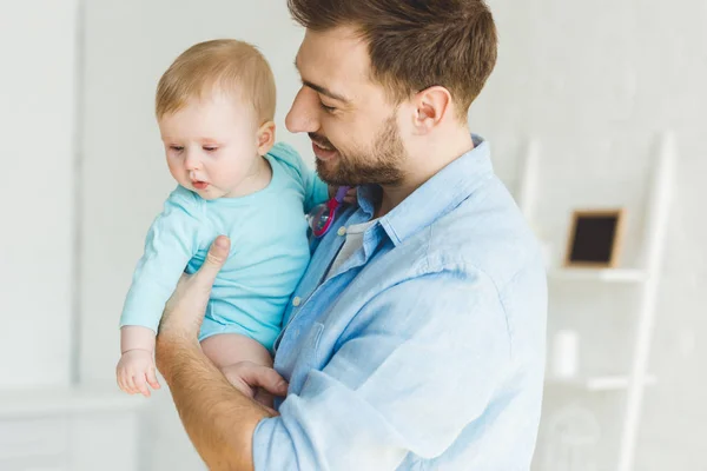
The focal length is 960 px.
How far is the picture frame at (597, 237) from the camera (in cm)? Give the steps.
Edges: (568, 237), (620, 237)
Real size ~ 17.3 cm
Apparent size = 620 - 568 = 52 px
Distance = focal length * real size / apparent size = 960 * 17.3 / 52 = 319.4 cm
